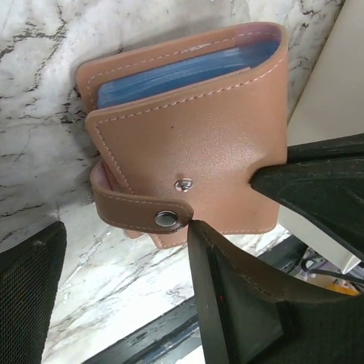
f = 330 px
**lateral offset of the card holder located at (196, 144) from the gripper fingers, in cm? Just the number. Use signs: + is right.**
+2.9

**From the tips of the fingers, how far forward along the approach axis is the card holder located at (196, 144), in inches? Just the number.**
0.5

